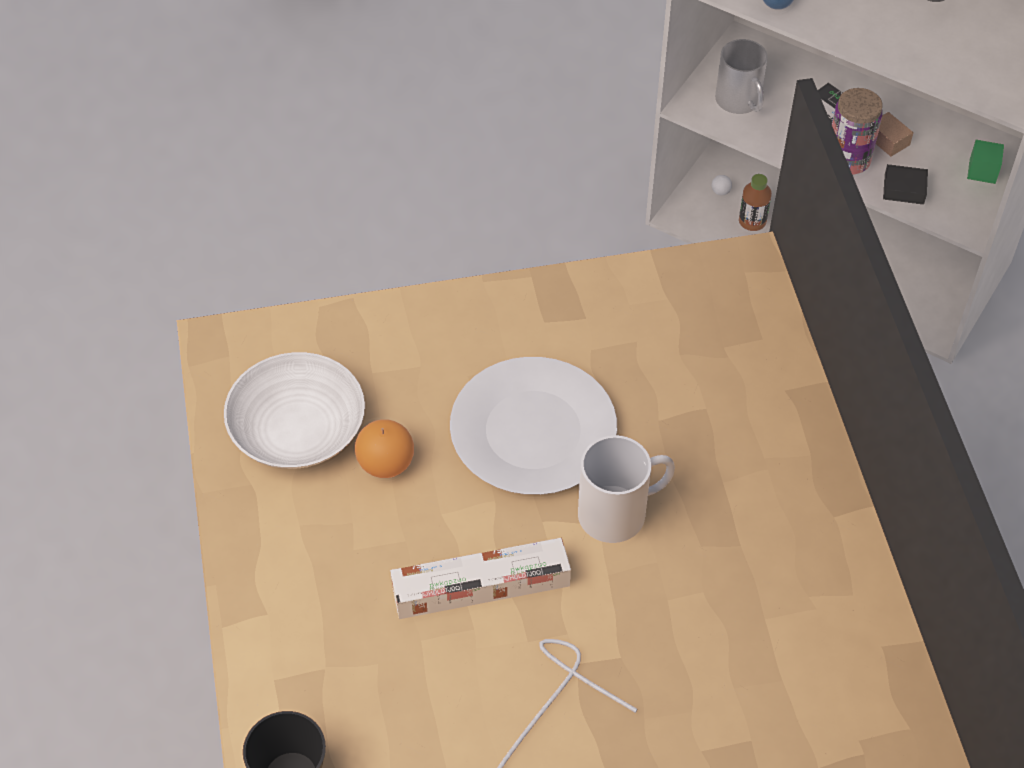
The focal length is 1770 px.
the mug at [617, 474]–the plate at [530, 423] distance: 0.14 m
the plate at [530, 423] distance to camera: 2.19 m
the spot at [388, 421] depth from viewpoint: 2.12 m
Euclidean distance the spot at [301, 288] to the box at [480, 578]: 1.41 m
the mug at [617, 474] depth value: 2.12 m
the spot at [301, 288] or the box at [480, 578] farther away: the spot at [301, 288]
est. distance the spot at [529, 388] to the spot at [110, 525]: 1.09 m
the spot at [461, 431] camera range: 2.17 m
